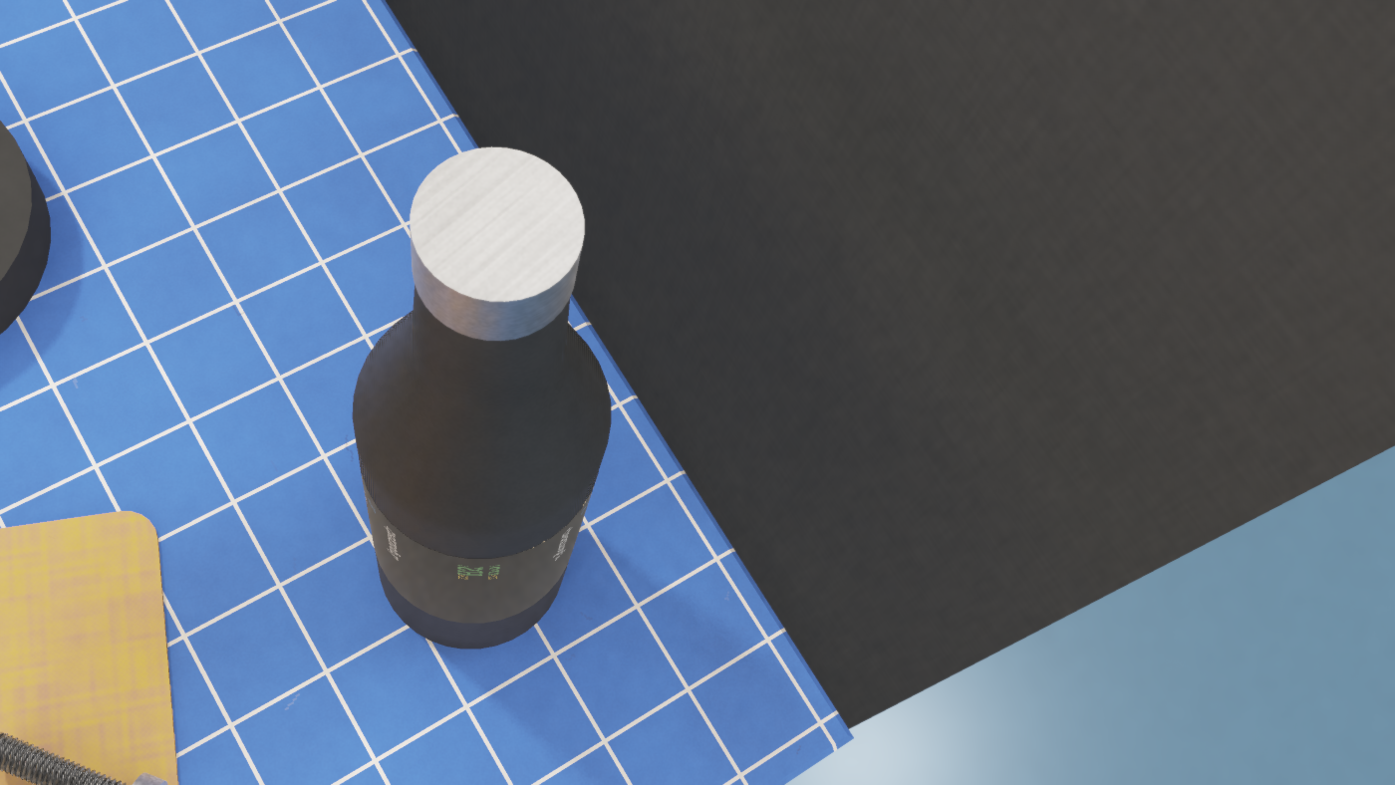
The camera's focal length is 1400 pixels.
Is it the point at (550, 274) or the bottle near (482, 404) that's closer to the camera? The point at (550, 274)
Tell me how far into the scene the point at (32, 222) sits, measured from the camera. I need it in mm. 449 millimeters
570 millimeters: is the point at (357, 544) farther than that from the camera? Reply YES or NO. NO
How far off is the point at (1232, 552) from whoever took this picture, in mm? 1373 millimeters
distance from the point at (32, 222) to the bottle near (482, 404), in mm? 245 millimeters
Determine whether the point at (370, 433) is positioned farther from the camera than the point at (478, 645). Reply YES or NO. NO
